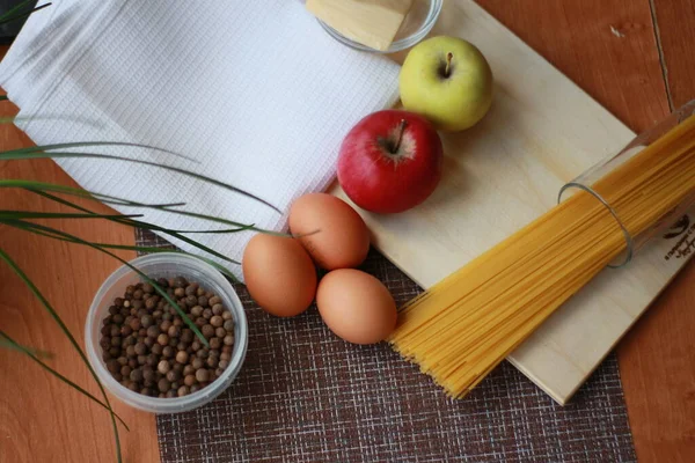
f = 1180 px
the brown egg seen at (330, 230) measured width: 4cm
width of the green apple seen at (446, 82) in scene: 6cm
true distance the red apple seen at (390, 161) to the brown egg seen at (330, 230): 6cm
